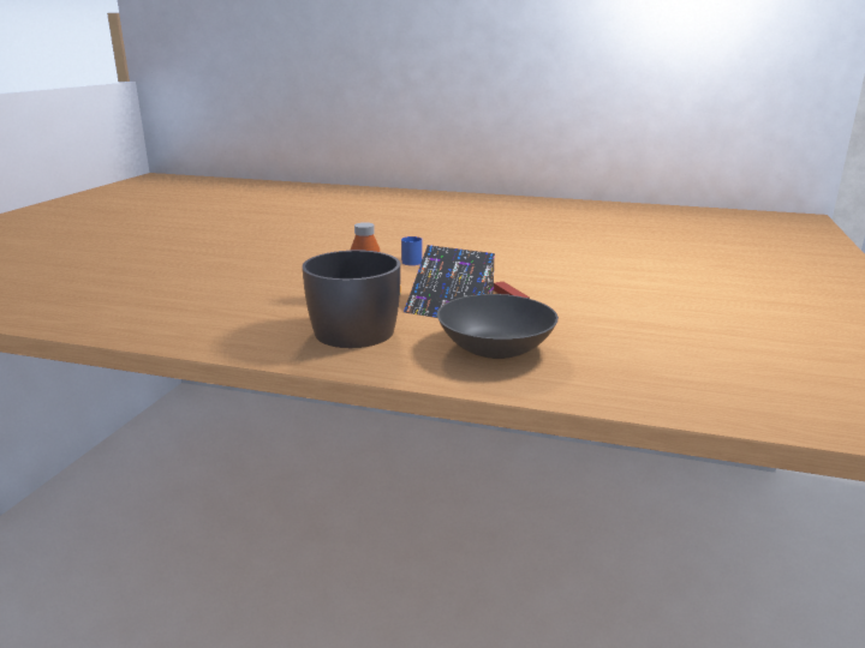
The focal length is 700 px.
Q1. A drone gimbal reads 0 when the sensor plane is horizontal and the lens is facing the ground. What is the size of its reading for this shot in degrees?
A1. 67°

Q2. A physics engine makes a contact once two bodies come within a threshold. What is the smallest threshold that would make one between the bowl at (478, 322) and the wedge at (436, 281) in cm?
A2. 3.0 cm

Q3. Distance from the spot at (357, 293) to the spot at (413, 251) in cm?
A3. 38.3 cm

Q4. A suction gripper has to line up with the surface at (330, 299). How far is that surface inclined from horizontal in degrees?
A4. 87°

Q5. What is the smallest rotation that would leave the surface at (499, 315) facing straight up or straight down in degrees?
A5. 50°

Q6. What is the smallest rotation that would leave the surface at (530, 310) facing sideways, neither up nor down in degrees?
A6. 29°

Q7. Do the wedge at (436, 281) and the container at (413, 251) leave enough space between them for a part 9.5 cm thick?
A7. yes

